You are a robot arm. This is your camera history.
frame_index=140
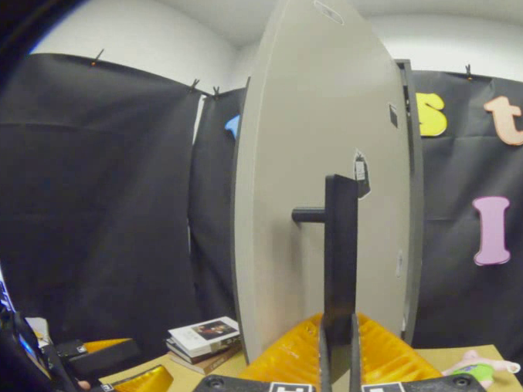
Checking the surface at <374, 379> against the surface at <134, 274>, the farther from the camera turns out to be the surface at <134, 274>.
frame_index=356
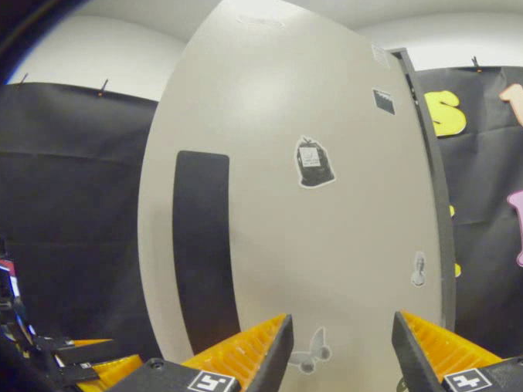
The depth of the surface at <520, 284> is 0.408 m.
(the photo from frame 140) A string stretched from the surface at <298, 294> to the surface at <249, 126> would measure 0.111 m.
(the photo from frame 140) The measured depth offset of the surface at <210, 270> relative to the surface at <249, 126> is 0.898 m.
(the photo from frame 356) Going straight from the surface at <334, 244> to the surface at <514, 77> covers 1.197 m.
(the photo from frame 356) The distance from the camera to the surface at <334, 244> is 0.207 m.
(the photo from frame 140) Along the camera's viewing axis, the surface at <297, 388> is 0.056 m out.
